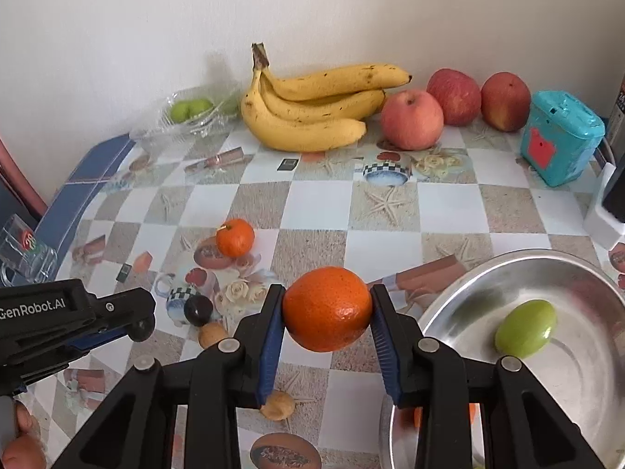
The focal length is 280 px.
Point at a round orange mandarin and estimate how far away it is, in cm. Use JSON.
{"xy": [327, 309], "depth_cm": 9.5}
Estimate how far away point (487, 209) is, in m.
0.24
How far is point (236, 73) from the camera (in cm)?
40.5
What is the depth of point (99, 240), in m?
0.31
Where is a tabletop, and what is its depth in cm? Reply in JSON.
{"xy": [455, 207], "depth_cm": 24.7}
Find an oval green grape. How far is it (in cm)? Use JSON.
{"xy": [527, 328], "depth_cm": 14.1}
